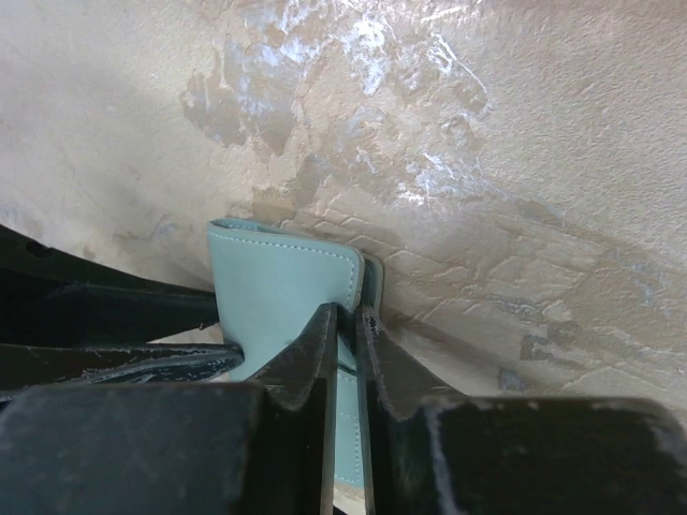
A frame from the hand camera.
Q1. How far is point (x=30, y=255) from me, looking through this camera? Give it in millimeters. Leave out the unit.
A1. 153

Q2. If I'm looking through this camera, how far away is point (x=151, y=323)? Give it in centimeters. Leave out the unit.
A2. 18.9

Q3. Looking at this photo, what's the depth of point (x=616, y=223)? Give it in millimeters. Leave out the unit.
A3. 106

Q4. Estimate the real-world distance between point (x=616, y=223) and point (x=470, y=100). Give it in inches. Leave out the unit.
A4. 2.0

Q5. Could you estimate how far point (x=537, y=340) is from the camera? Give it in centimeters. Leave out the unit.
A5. 12.8

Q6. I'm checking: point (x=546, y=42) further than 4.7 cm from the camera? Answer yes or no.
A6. yes

